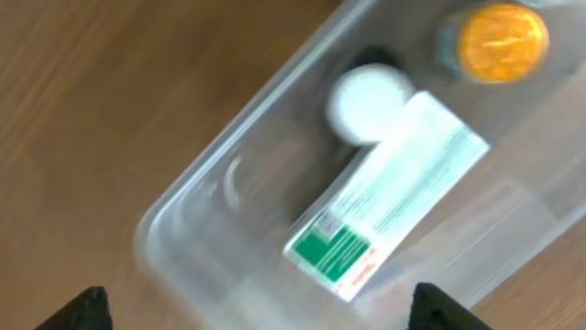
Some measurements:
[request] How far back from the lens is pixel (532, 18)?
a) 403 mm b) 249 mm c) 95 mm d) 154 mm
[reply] b) 249 mm
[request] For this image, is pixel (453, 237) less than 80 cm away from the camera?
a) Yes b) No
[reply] a) Yes
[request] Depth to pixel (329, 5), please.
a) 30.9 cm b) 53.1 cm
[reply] a) 30.9 cm
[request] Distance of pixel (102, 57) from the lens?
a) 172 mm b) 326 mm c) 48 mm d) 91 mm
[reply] b) 326 mm
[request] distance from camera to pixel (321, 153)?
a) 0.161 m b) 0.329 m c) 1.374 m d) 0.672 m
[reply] b) 0.329 m
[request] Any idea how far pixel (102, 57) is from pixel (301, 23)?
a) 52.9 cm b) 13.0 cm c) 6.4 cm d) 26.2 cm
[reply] b) 13.0 cm
